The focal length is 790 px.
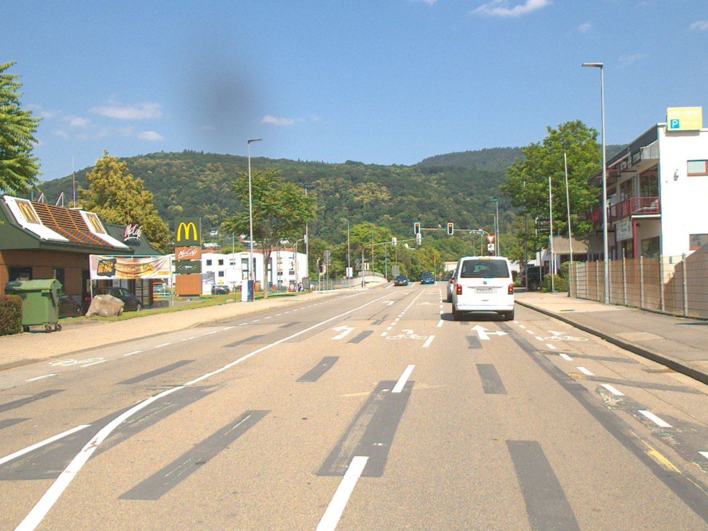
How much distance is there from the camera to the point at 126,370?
13.4 metres

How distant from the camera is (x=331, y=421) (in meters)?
8.01

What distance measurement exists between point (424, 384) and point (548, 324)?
11.9 m

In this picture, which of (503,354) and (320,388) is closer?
(320,388)

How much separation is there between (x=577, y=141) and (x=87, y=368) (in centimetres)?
4482

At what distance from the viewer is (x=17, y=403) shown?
34.2 feet

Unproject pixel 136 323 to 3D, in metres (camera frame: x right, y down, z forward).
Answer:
(-7.13, 1.82, 25.92)

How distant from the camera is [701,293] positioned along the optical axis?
67.0 feet

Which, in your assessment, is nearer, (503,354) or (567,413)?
(567,413)

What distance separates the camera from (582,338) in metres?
17.2

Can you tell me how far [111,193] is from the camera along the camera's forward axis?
70793 mm

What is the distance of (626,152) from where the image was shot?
49.5 meters

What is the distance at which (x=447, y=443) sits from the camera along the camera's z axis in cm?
694

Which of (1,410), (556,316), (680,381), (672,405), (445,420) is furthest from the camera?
(556,316)

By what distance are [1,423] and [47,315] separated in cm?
1410

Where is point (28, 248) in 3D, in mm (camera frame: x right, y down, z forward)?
(-15108, -736, 36846)

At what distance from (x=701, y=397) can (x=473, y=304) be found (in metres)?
14.4

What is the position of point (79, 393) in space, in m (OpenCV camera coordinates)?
(-3.77, 1.68, 10.87)

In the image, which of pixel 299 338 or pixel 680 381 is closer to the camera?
pixel 680 381

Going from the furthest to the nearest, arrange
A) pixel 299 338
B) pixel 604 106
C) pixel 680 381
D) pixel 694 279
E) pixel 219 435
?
pixel 604 106 > pixel 694 279 > pixel 299 338 > pixel 680 381 > pixel 219 435

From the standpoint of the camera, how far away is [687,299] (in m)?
21.7

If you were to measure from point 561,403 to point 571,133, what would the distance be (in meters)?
47.4

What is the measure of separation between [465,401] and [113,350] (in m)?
11.1
